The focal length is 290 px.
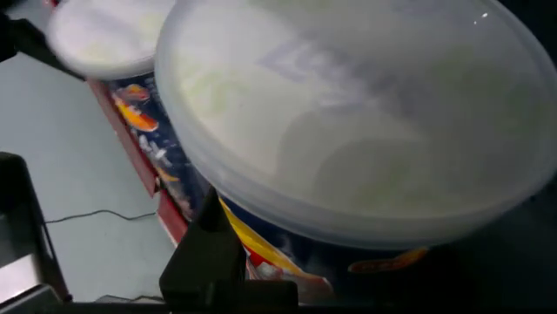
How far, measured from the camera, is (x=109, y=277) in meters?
1.14

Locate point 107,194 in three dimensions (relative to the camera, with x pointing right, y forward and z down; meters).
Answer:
(-0.779, 1.299, 0.168)

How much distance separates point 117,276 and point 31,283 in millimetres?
856

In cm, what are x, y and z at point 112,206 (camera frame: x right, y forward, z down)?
(-74.2, 127.7, 21.6)

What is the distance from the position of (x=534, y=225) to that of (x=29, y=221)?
66.2 centimetres

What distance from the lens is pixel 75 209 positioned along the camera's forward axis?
1.26 meters

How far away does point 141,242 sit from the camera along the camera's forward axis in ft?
3.97

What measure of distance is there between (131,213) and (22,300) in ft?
3.03

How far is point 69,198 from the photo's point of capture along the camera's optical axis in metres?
1.28

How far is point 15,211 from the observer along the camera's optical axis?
0.45 meters

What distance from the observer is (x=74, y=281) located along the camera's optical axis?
1128mm

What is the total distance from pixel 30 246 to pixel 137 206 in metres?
0.89

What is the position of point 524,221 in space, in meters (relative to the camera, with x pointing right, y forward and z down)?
(0.243, 0.284, 0.062)

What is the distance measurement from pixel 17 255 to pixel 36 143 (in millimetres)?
1273

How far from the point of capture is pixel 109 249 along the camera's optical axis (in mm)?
1192

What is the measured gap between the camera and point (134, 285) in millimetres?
1125

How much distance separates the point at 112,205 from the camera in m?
1.28
